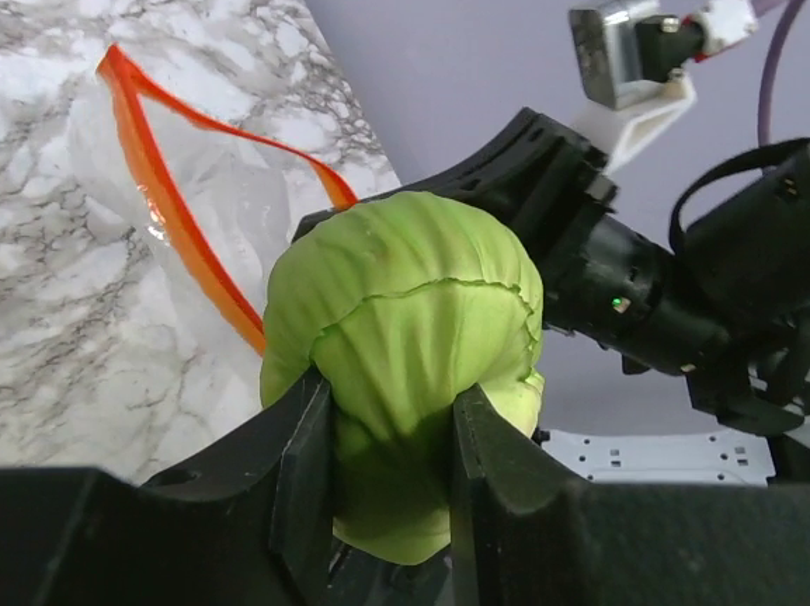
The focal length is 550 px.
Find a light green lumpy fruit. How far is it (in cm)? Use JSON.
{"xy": [409, 296], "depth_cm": 11.7}
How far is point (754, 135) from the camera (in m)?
0.601
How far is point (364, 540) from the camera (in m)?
0.127
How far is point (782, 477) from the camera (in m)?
0.460
